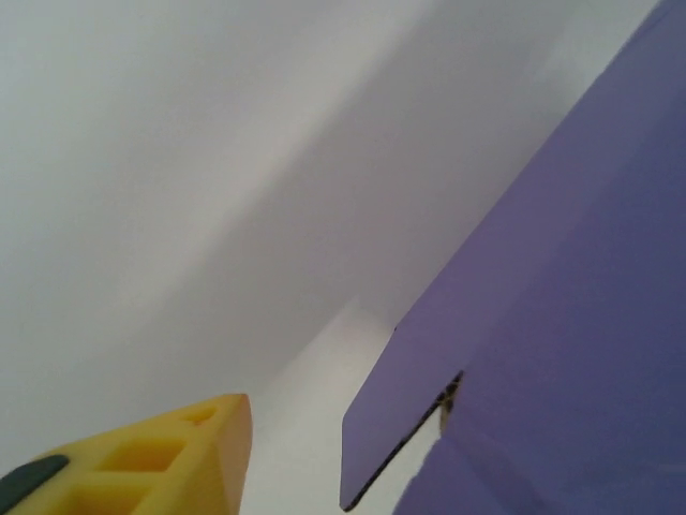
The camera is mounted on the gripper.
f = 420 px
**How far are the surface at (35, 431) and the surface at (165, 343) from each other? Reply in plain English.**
86 millimetres

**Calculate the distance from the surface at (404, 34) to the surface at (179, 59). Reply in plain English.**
Estimated: 136 millimetres.

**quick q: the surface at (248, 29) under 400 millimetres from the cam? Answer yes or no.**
yes

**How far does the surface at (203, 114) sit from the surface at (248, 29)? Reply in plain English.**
They're about 60 millimetres apart.

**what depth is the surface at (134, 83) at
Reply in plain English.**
The surface at (134, 83) sits about 257 millimetres away.

